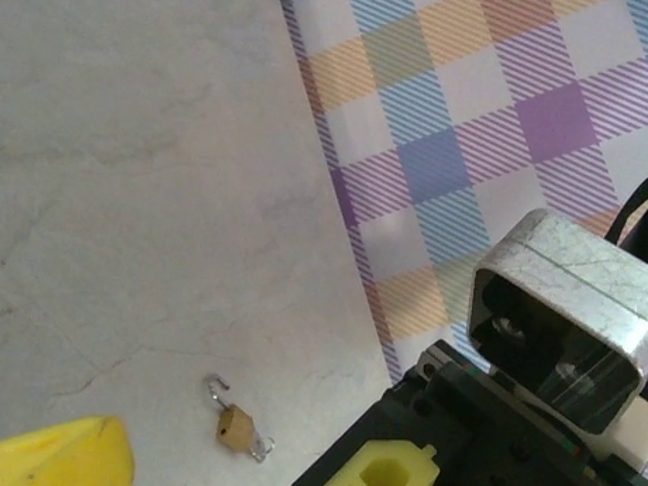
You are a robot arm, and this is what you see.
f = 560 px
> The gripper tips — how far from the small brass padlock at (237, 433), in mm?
317 millimetres.
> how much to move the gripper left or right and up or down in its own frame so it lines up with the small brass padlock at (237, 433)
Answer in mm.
Left by 112 millimetres and down by 210 millimetres.
